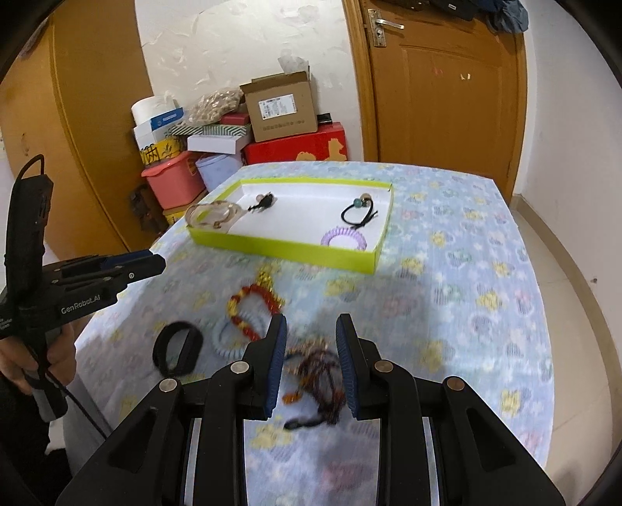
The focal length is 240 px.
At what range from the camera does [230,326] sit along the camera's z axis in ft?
0.741

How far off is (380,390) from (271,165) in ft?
1.816

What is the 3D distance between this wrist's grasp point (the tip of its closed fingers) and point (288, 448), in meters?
0.103

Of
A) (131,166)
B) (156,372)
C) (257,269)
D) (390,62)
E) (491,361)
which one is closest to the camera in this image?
(491,361)

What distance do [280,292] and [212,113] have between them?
0.782 m

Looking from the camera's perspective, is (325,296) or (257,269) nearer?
(325,296)

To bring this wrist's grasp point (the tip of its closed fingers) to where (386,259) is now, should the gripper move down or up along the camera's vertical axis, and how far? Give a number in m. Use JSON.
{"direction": "up", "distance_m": 0.038}

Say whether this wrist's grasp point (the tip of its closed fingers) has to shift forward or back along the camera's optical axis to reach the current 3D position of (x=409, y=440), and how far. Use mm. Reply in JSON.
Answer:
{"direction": "back", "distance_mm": 86}

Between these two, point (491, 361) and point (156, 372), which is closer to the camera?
point (491, 361)

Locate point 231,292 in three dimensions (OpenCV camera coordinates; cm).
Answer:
(-8.8, 3.6, 25.9)

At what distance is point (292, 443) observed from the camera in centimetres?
13.8

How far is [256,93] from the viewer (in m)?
0.698

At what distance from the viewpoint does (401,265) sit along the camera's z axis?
0.812 ft

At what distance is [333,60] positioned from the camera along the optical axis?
0.711m

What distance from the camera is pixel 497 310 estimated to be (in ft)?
0.590

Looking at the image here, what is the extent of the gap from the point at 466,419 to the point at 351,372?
0.044 metres

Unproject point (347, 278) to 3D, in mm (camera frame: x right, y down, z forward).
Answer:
(40, 18, 248)

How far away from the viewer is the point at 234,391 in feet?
0.210

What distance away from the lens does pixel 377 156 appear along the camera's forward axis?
98.9 centimetres

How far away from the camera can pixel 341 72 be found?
0.749 m

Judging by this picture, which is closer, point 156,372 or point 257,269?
point 156,372

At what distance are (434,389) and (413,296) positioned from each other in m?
0.161

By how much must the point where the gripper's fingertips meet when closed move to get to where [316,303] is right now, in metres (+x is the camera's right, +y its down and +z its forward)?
(0.006, 0.005, 0.102)

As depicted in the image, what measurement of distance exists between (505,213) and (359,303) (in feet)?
0.953

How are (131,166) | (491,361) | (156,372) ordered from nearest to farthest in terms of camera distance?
(491,361) < (156,372) < (131,166)

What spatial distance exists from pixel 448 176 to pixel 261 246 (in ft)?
1.202

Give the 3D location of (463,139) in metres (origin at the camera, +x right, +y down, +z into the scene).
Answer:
(0.722, -0.571, 0.846)
